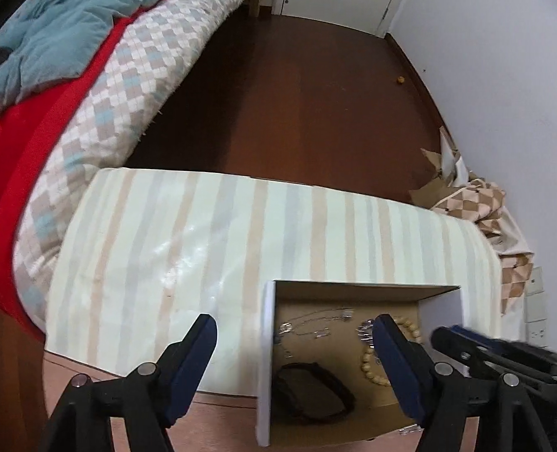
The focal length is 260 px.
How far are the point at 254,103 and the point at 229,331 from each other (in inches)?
38.26

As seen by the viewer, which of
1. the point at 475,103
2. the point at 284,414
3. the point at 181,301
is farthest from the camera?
the point at 475,103

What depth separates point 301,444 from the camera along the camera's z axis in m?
0.12

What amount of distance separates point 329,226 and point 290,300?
9.0cm

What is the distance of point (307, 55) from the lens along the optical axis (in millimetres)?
1216

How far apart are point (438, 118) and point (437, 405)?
1.43 m

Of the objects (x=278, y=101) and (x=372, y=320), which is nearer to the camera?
(x=372, y=320)

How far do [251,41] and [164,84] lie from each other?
1202 millimetres

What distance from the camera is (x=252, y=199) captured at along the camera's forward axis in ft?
0.89

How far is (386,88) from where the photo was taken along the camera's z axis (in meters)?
1.18

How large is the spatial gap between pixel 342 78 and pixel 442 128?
2.116ft

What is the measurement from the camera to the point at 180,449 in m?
0.15

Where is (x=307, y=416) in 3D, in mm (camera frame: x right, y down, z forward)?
(23, 163, 174)

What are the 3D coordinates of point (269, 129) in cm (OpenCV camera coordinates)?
(-3.5, -36.3, 91.5)

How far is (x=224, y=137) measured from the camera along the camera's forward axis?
0.87m

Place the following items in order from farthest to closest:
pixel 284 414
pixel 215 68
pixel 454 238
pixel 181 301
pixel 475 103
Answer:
1. pixel 215 68
2. pixel 475 103
3. pixel 454 238
4. pixel 181 301
5. pixel 284 414

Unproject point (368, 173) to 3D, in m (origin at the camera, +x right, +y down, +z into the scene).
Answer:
(0.331, -0.198, 0.895)

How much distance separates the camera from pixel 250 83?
1.03 m

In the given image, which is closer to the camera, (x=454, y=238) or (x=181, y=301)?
(x=181, y=301)

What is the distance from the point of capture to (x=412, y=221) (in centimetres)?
28.6

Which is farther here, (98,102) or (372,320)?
(98,102)

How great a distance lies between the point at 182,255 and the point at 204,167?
2.080 feet

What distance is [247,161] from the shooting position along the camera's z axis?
2.761ft
